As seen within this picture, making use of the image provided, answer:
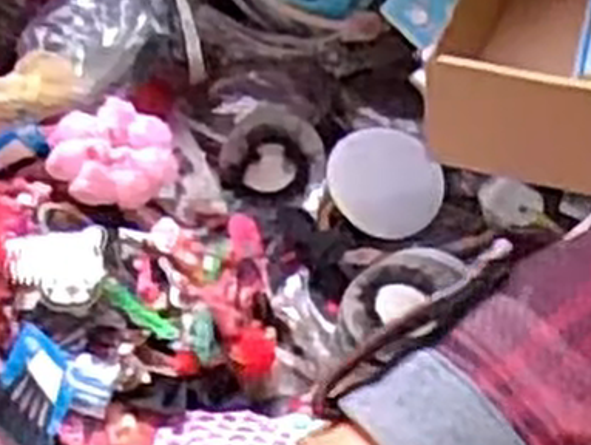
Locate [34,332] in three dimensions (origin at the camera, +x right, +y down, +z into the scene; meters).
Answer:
(-0.186, 0.079, 0.872)

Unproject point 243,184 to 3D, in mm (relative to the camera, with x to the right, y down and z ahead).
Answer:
(-47, -33, 1100)

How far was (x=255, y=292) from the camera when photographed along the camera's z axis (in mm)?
974

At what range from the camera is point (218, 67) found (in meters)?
1.169

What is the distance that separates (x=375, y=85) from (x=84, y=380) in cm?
43.5

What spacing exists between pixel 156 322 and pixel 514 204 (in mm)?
289

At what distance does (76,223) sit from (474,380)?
70.8 centimetres

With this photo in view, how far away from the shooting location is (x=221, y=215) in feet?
3.445

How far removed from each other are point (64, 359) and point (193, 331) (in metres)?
0.095

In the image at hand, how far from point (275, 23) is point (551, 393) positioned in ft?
2.703

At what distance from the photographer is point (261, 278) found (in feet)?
3.262

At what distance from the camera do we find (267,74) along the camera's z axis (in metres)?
1.173

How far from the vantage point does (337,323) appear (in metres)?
0.926

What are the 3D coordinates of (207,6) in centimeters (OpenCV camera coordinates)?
(-7.7, -18.7, 107.8)

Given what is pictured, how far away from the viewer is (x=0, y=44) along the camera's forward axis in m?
1.171

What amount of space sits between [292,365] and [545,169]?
10.00 inches

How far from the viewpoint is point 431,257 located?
0.927 m

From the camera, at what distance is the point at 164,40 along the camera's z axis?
3.624ft
